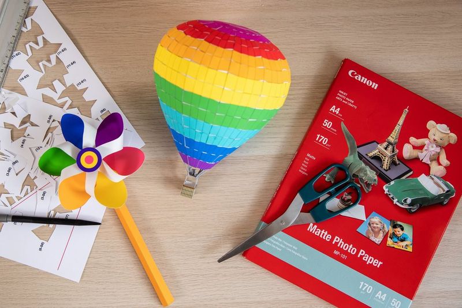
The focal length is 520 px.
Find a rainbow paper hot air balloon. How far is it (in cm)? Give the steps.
Location: (216, 89)
Opposite edges: (189, 195), (234, 25)
Size in pixels = sqrt((234 - 189)^2 + (195 - 25)^2) = 176 px
True size ≈ 19.5 cm
Depth = focal length * true size / size in pixels = 520 * 19.5 / 176 = 57.6 cm
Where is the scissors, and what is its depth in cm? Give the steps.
Location: (297, 209)
Opposite edges: (218, 262), (352, 179)
Size in pixels = sqrt((352 - 218)^2 + (262 - 179)^2) = 158 px
True size ≈ 20.6 cm
Depth = focal length * true size / size in pixels = 520 * 20.6 / 158 = 67.8 cm
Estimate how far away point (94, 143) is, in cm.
65.1
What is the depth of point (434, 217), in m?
0.687
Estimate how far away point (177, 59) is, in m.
0.564
